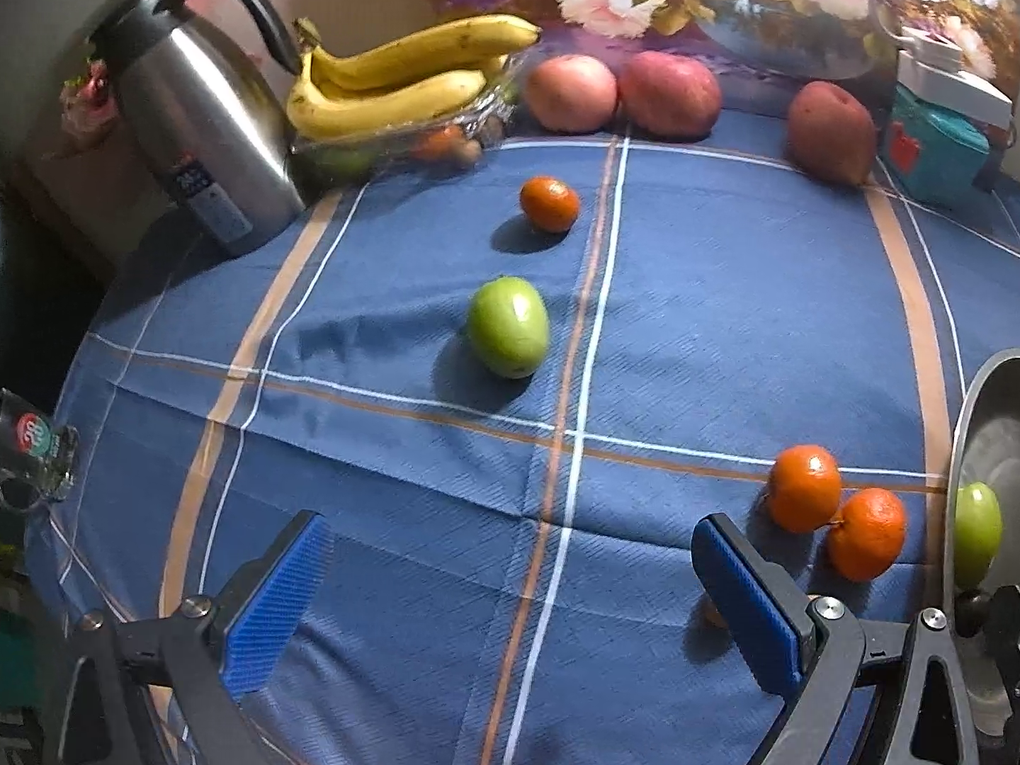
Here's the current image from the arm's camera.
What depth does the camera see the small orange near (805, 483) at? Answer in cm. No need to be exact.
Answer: The small orange near (805, 483) sits about 14 centimeters away.
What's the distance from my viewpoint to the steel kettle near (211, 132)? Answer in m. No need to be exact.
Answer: Roughly 0.23 meters.
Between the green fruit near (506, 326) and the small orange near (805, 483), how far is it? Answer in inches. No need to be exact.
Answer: It comes to 6 inches.
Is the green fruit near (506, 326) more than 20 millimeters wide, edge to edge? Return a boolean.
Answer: true
